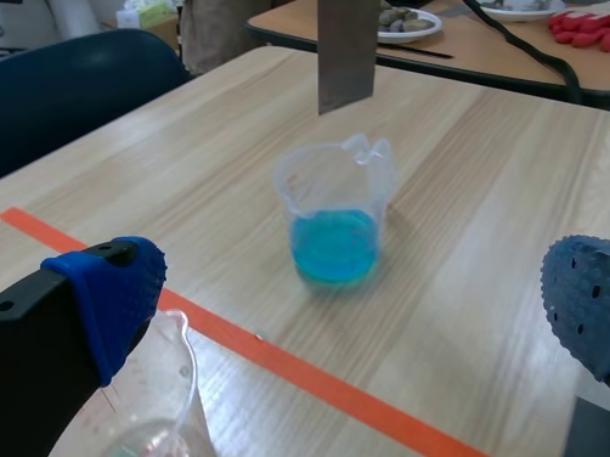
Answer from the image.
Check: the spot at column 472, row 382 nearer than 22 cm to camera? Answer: nope
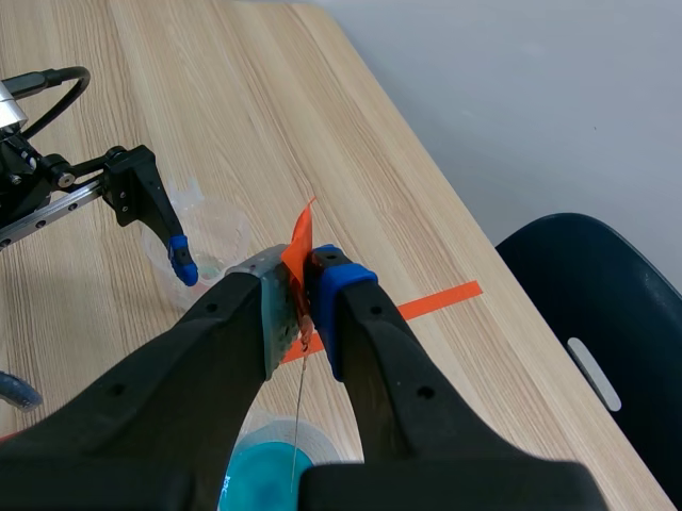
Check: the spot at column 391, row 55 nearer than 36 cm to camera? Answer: nope
